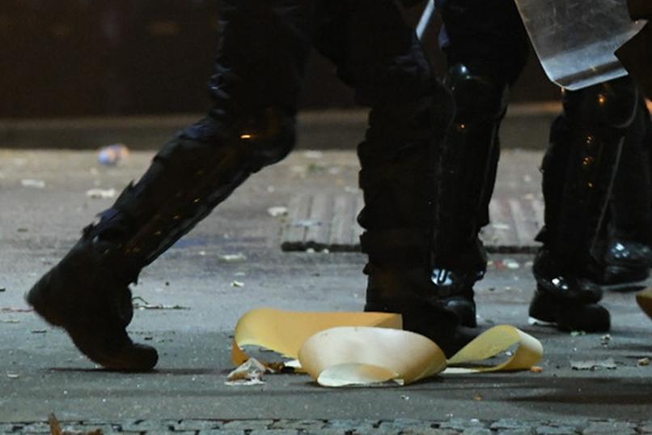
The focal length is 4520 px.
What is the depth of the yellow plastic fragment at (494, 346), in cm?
1073.4
